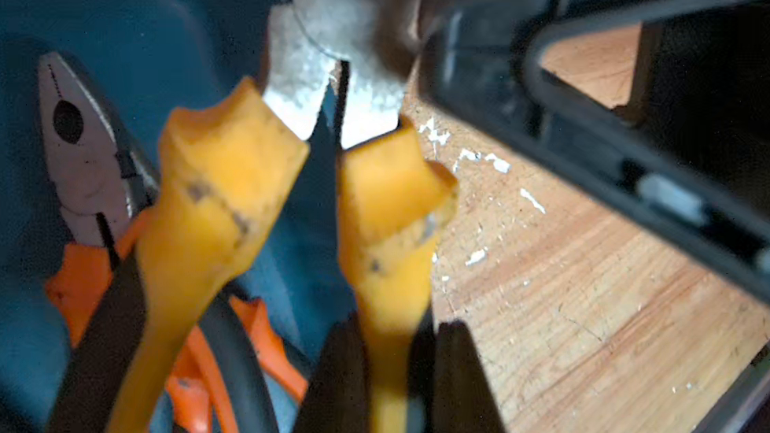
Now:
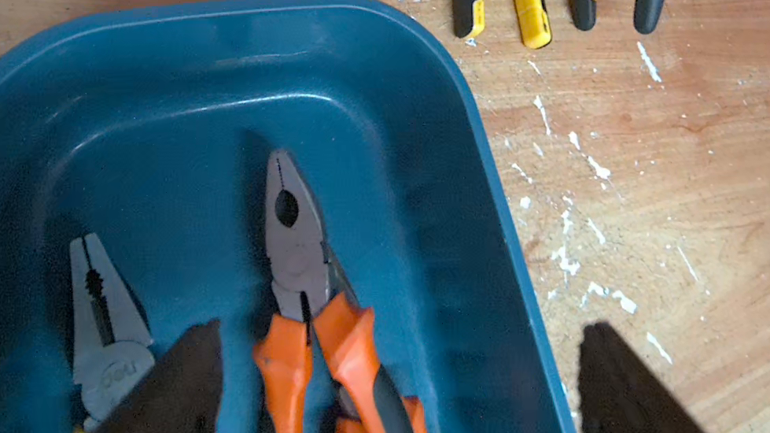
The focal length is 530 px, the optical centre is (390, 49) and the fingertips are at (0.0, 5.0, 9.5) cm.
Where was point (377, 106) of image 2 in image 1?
out of view
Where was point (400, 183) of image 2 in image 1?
[229, 76]
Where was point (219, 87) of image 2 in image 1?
out of view
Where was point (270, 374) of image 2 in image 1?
[66, 307]
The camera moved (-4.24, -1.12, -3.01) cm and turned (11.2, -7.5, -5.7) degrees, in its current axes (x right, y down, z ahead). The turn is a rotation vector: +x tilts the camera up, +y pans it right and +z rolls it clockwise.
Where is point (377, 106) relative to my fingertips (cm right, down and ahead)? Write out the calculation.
In image 1: out of view, so can't triangulate
Depth by eye ≈ 24.0 cm
Right of the camera ≈ -0.6 cm
Down from the camera ≈ 2.4 cm
From the fingertips = (right, down, depth) - fingertips = (-0.6, 2.4, 24.0) - (0.0, 5.0, 9.5) = (-0.6, -2.6, 14.5) cm
Would the fingertips close on that exact spot? no
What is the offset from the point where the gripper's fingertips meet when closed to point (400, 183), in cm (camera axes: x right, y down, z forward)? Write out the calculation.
In image 1: (229, 76)
Lens distortion: small
Without the rotation = (229, 76) rotated by (-11.2, 7.5, 5.7) degrees = (292, 167)
Shift in x = 292 - 400 = -108 px
Pixels from centre = 292 - 390 = -98 px
Depth = (focal length · move right - pixels from centre · move ahead) / shift = (530 · (-4.24) - (-98) · (-3.01)) / (-108) = (-2247.2 - 294.98) / (-108) = -2542.18 / (-108) = 23.5 cm
Right of the camera ≈ 0.5 cm
Down from the camera ≈ 5.6 cm
From the fingertips = (right, down, depth) - fingertips = (0.5, 5.6, 23.5) - (0.0, 5.0, 9.5) = (0.5, 0.6, 14.0) cm
Would the fingertips close on that exact spot? no
